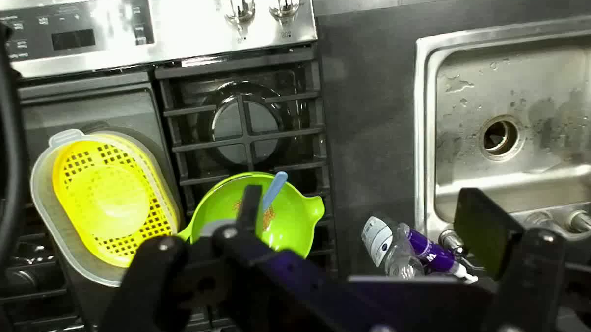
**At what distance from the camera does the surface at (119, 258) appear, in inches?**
Approx. 23.9in.

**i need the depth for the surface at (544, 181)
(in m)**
Approx. 0.885m.

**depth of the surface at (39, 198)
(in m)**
Approx. 0.528m.

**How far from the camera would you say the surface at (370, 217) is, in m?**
Approx. 0.746m.

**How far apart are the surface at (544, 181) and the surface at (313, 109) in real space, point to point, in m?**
Approx. 0.653m.

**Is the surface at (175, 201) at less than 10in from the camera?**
No.

